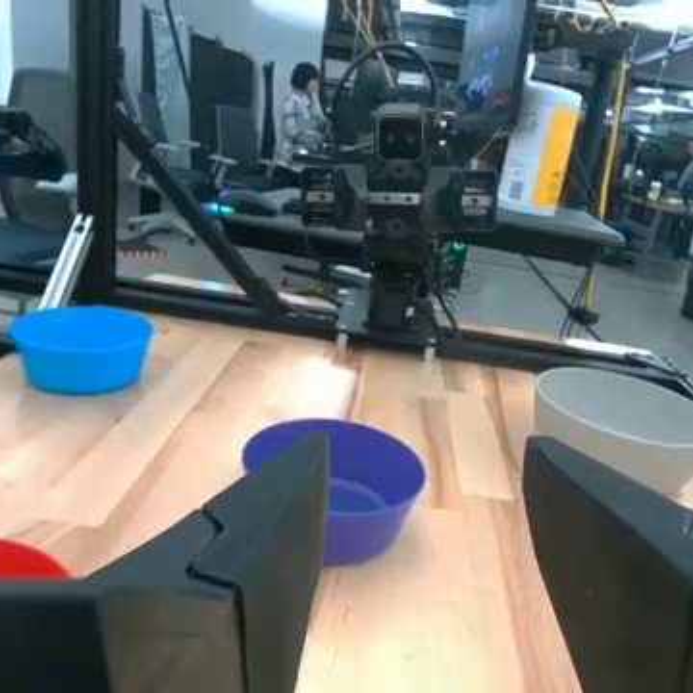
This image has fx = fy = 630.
[request] Taking min over x of the image's centre point and the grey outer bowl at (647, 449), which would be picked, the centre or the object?
[reply] The centre
[request] Would the grey outer bowl at (647, 449) have to move leftward in the picture to reach its centre?
[reply] Yes
